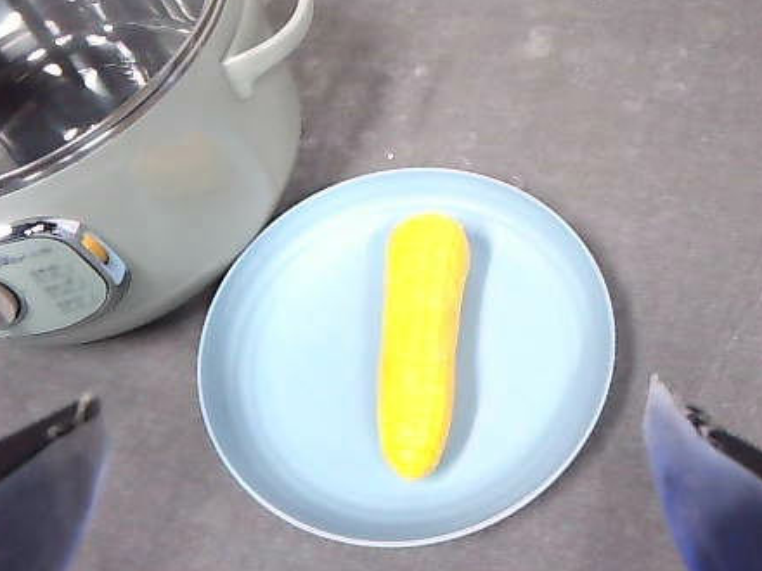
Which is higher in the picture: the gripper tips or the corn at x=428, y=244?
The corn at x=428, y=244 is higher in the picture.

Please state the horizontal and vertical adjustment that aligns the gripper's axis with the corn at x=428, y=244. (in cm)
Move 2.3 centimeters right and 5.3 centimeters down.

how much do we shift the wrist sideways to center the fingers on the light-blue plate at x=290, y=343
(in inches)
Maybe 1.9 inches left.

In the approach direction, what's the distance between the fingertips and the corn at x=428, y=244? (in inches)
Close to 9.4 inches.

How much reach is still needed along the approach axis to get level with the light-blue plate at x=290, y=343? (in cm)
24.6 centimeters ahead.

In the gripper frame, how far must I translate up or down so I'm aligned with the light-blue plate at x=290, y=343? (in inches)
Shift 4.3 inches down.

